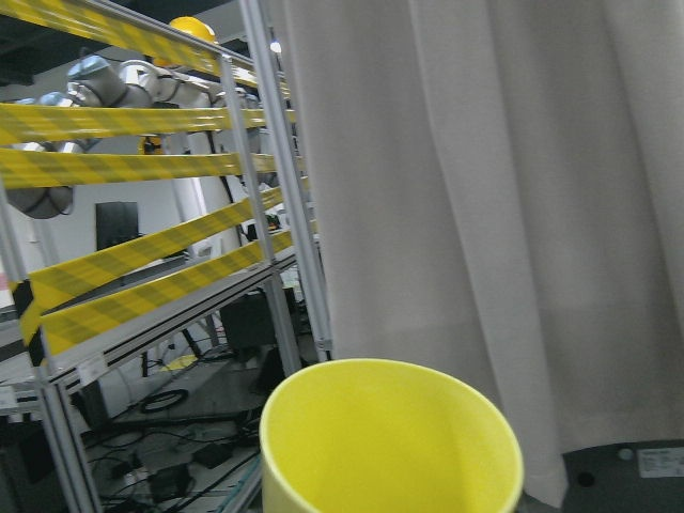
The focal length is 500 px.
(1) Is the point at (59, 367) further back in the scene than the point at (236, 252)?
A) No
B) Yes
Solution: A
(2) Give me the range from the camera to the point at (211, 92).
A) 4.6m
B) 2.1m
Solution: B
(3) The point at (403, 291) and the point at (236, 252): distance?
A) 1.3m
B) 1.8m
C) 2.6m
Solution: A
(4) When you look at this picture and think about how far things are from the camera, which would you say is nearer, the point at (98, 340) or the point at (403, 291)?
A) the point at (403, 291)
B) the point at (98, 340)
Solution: A
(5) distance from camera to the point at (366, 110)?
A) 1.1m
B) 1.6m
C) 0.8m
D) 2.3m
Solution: C
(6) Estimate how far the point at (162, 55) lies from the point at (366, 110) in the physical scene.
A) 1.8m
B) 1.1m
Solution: B
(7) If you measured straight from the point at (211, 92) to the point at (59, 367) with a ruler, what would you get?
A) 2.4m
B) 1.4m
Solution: B
